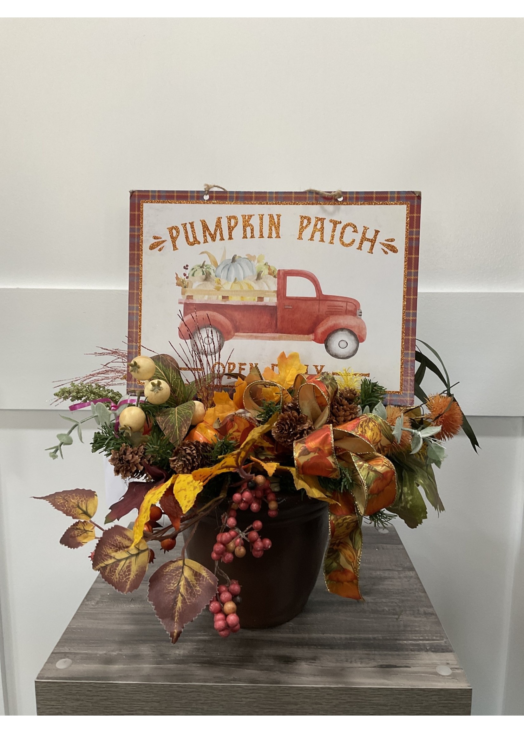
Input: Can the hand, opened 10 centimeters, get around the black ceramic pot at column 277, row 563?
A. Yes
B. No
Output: B
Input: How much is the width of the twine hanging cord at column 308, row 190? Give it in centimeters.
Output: 0.3 centimeters
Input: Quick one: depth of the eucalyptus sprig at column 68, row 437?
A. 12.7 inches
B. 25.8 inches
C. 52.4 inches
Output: B
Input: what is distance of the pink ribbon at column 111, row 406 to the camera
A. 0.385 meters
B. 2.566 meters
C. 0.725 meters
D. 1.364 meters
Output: C
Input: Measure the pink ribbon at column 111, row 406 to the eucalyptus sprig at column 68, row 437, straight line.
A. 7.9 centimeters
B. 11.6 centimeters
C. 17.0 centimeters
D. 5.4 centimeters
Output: A
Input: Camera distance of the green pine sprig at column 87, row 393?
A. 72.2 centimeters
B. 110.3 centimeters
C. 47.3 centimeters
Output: A
